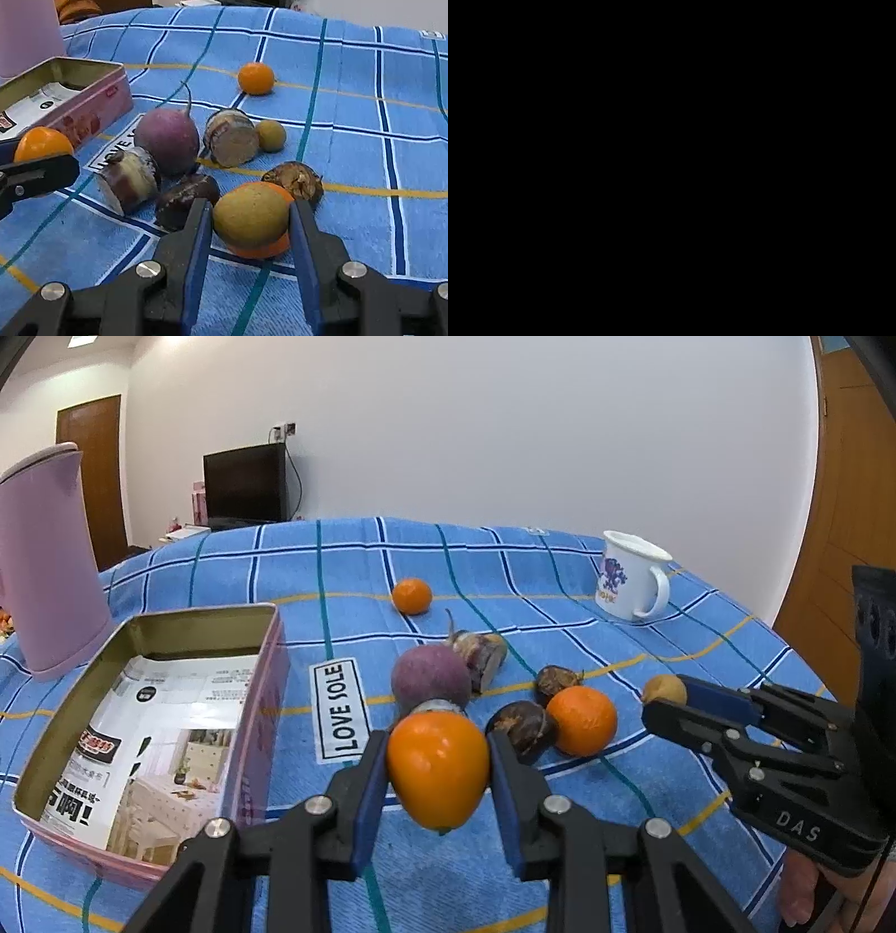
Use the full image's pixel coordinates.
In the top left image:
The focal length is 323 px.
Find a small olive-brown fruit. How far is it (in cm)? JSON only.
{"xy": [250, 217], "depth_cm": 10.9}
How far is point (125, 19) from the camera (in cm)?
50.6
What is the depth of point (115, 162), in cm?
20.3
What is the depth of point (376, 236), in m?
0.182
